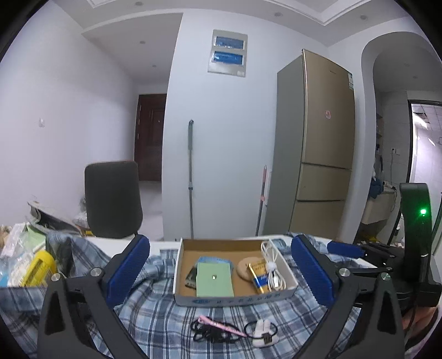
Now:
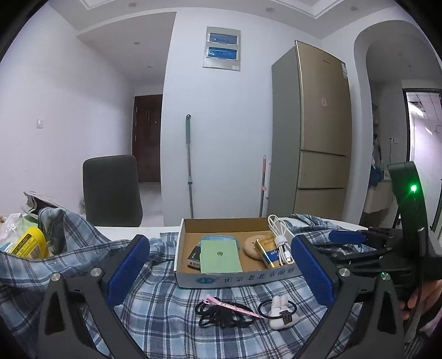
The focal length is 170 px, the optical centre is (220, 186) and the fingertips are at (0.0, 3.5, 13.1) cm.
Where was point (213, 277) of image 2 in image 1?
[207, 299]
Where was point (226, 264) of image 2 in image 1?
[219, 287]
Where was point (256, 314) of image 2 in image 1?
[242, 333]
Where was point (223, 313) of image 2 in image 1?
[214, 331]
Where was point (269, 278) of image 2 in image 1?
[257, 301]
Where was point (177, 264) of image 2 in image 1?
[176, 285]
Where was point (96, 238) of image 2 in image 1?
[101, 259]
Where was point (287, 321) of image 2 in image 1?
[267, 341]
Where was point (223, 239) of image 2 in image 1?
[218, 262]
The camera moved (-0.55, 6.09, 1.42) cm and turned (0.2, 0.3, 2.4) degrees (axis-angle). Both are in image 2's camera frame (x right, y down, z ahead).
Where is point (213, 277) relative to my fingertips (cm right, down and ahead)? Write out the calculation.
Match in image 1: (207, 299)
Lens distortion: too large to triangulate
Estimated depth ~ 23.4 cm
Right of the camera ~ -1.1 cm
Down from the camera ~ 13.9 cm
Offset = (right, down, depth) - fingertips = (-1.1, 13.9, 23.4) - (0.0, 3.5, 13.1) = (-1.1, 10.4, 10.3) cm
Between the fingers? no
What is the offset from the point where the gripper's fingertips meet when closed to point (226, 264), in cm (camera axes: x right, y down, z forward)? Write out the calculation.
Match in image 1: (219, 287)
Lens distortion: too large to triangulate
Estimated depth ~ 27.0 cm
Right of the camera ~ 0.9 cm
Down from the camera ~ 13.5 cm
Offset = (right, down, depth) - fingertips = (0.9, 13.5, 27.0) - (0.0, 3.5, 13.1) = (0.9, 10.0, 13.9) cm
Between the fingers? no
